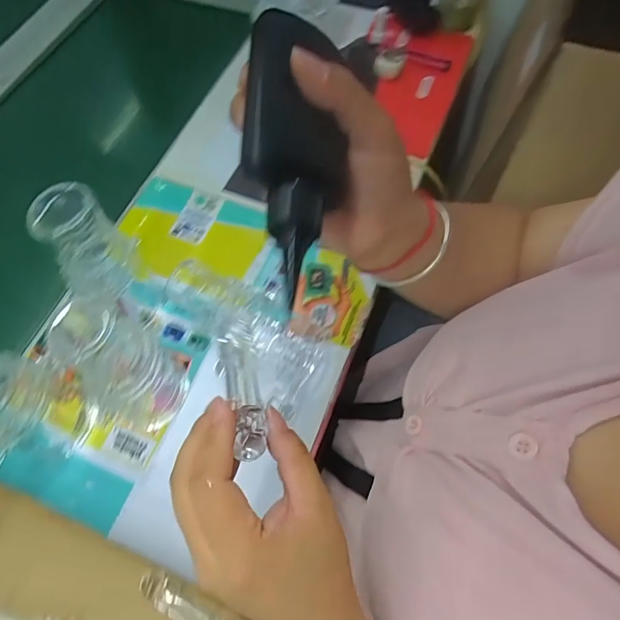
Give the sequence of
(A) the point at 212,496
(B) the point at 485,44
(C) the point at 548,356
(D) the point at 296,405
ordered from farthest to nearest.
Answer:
1. (B) the point at 485,44
2. (D) the point at 296,405
3. (C) the point at 548,356
4. (A) the point at 212,496

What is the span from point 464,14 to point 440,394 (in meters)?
0.655

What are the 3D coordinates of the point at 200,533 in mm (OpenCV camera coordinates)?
(-50, 101, 182)

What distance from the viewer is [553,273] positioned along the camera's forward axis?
29.8 cm

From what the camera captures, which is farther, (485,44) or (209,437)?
(485,44)

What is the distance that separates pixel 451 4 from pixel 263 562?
0.813 m

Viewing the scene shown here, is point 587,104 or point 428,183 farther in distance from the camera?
point 428,183

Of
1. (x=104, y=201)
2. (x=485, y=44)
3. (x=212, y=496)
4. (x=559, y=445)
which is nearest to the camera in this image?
(x=212, y=496)

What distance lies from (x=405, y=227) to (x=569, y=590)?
19.2 cm

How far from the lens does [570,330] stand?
0.244m

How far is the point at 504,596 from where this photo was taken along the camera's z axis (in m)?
0.198

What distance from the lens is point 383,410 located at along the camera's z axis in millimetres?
449

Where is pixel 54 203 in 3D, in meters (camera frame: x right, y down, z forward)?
(-0.204, -0.085, 0.319)

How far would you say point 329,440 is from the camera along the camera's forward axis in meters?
0.493

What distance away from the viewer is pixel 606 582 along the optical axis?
0.175 meters

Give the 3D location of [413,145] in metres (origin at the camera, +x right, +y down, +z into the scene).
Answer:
(0.190, -0.307, 0.824)

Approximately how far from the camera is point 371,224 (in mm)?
253

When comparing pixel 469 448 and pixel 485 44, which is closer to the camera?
pixel 469 448

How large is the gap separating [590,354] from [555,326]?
0.092 feet

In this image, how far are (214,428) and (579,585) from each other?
167 millimetres

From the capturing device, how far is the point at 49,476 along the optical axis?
0.364m

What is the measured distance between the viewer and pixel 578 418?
0.720ft

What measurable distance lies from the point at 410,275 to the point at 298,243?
0.477 feet
